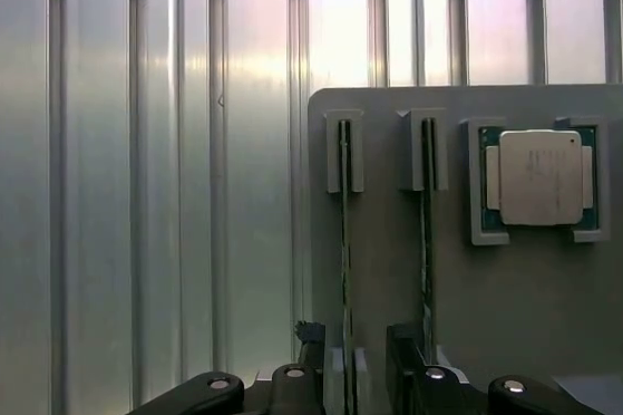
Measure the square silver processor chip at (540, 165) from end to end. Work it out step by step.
Real size: about 4.3 cm
Endpoints: (539, 130), (543, 225)
Size in pixels = sqrt((543 - 539)^2 + (225 - 130)^2) = 95 px
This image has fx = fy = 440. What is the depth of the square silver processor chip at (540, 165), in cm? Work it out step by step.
Depth = focal length * real size / size in pixels = 440 * 4.3 / 95 = 19.9 cm
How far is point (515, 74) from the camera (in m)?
0.219
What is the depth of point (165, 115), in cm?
21.7
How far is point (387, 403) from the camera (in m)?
0.205
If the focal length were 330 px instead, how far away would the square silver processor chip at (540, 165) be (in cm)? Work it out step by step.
Depth = focal length * real size / size in pixels = 330 * 4.3 / 95 = 14.9 cm
